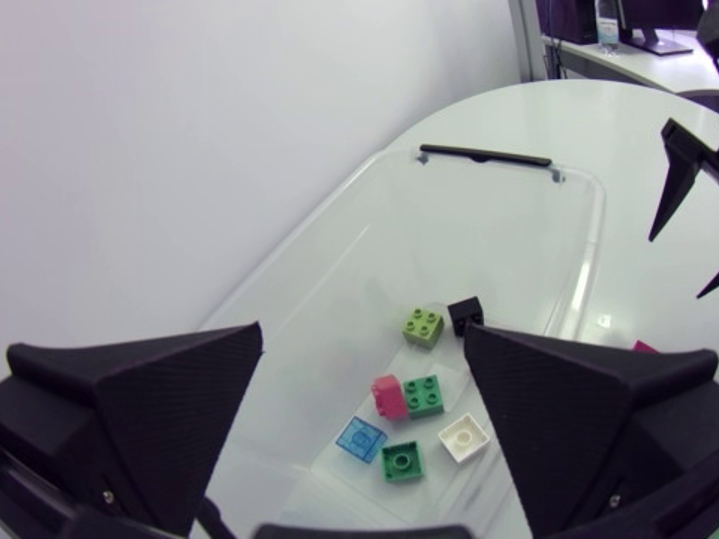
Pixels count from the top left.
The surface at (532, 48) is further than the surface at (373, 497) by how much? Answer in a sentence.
The depth of the surface at (532, 48) exceeds that of the surface at (373, 497) by 401 mm.
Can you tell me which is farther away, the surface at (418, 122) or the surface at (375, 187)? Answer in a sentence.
Of the surface at (418, 122) and the surface at (375, 187), the one with the larger depth is the surface at (418, 122).
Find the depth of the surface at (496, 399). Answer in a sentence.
From the lens, the surface at (496, 399) is about 85 mm away.
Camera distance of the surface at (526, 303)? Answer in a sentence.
In camera coordinates, the surface at (526, 303) has a depth of 291 mm.
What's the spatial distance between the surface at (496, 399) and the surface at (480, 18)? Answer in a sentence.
The surface at (496, 399) and the surface at (480, 18) sit about 1192 mm from each other.
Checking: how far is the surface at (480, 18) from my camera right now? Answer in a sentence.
Seen from the camera, the surface at (480, 18) lies at a depth of 838 mm.
